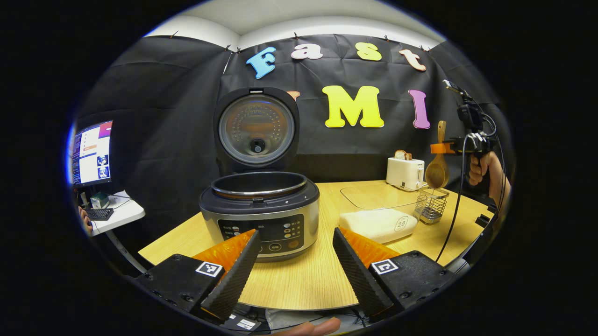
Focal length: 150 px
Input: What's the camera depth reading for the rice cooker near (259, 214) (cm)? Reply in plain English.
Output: Estimated at 17.6 centimetres.
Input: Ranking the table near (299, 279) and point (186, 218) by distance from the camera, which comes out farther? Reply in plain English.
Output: Point (186, 218), I'd say.
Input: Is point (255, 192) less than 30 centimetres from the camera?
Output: Yes.
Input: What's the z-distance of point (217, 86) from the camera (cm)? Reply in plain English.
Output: The camera is 77.2 centimetres from point (217, 86).
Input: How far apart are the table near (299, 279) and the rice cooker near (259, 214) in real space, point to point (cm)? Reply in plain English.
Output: Estimated: 14.4 centimetres.
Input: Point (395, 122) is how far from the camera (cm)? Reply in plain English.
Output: 63.8 centimetres or so.
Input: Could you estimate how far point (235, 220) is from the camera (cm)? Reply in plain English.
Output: It's 17.3 centimetres away.
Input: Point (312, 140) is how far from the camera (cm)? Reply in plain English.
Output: 74.5 centimetres from the camera.
